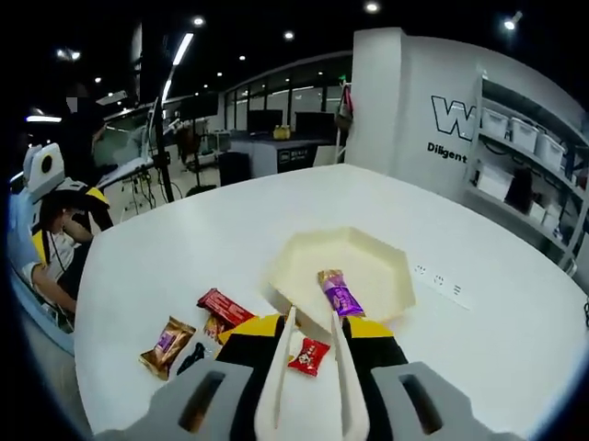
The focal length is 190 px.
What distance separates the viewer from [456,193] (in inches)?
71.96

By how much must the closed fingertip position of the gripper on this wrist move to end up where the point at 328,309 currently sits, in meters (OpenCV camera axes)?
(0.019, 0.048, 0.110)

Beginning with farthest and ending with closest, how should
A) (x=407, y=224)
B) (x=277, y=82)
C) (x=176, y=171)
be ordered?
(x=277, y=82), (x=176, y=171), (x=407, y=224)

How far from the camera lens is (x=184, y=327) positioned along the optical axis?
0.597ft

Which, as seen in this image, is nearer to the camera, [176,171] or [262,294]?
[262,294]

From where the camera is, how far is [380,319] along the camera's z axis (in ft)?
0.70

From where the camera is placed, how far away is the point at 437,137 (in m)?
1.77

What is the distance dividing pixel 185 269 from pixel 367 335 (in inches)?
12.23

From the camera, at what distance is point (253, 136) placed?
2584mm

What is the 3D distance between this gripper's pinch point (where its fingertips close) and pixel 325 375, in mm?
106

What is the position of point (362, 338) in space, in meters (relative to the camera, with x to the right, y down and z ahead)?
(0.027, 0.052, 0.080)

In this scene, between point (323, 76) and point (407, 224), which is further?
point (323, 76)

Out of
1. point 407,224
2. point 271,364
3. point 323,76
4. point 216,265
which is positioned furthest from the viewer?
point 323,76

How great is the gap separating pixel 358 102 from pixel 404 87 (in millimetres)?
670

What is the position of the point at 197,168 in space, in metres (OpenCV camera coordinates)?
(-1.726, -0.989, 2.674)

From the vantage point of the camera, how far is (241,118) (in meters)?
4.76

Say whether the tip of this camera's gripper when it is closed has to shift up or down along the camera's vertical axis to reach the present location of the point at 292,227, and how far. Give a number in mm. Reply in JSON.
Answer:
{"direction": "up", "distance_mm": 61}

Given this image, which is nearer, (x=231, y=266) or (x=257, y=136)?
(x=231, y=266)

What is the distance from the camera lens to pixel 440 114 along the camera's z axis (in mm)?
1626

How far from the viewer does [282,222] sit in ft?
1.42

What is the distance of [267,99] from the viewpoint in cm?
414.2

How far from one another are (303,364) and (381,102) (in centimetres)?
260.6

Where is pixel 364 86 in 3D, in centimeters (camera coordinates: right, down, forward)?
(77.5, -185.9, 193.1)

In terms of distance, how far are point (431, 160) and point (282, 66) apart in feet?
12.51

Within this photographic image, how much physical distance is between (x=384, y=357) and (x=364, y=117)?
2646 mm

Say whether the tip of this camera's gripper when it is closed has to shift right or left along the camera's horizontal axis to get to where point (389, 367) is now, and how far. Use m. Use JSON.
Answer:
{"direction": "right", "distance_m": 0.021}

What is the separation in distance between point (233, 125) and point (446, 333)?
6.04 m
